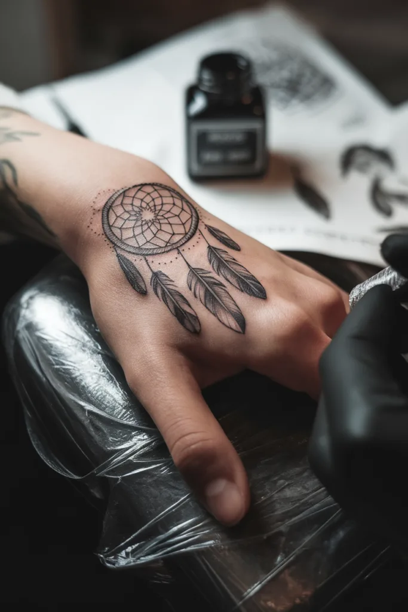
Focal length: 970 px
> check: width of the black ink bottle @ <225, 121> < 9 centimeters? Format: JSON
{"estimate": true}
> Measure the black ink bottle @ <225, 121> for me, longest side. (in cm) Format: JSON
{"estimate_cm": 7.3}
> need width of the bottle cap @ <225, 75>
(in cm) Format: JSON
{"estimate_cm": 3.1}
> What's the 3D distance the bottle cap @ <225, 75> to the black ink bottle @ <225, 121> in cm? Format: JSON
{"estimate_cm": 2.8}
